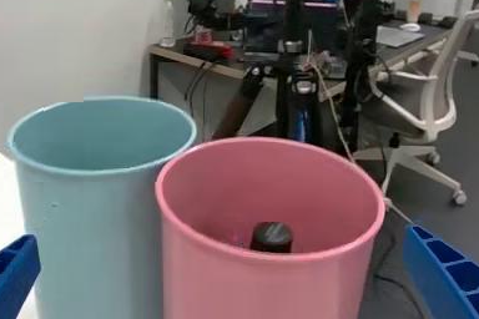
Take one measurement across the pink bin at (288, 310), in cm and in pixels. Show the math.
Actual size ≈ 13.8 cm
Endpoints: (165, 310), (357, 310)
Apparent size = 357 - 165 = 192 px
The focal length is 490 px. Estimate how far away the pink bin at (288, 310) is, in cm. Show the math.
Depth = focal length * actual size / apparent size = 490 * 13.8 / 192 = 35.2 cm
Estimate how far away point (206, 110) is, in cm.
236.6
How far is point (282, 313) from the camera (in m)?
0.30
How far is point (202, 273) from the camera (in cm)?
30.9
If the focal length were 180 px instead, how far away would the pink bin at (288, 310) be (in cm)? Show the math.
Depth = focal length * actual size / apparent size = 180 * 13.8 / 192 = 12.9 cm
